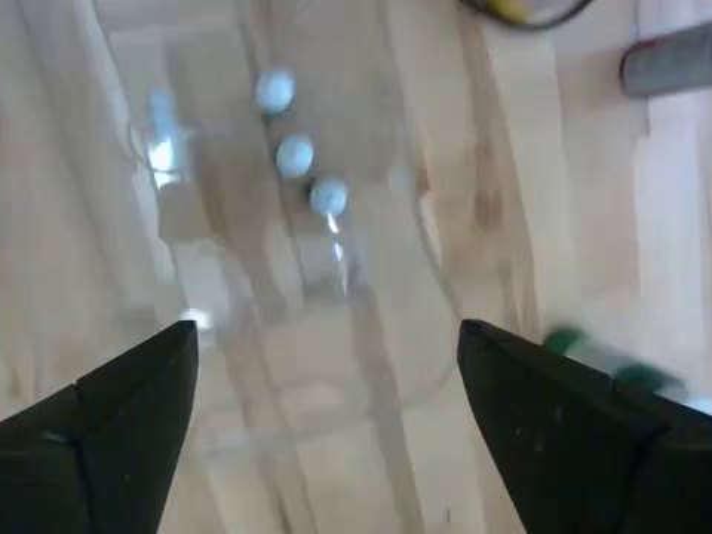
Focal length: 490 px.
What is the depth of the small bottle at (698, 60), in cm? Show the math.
True size: about 3.0 cm
Opposite edges: (692, 28), (704, 86)
Apparent size = sqrt((704 - 692)^2 + (86 - 28)^2) = 59 px
Distance = focal length * true size / apparent size = 490 * 3.0 / 59 = 24.9 cm
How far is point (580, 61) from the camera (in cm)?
28.1
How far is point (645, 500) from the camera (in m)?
0.062
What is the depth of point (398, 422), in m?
0.316
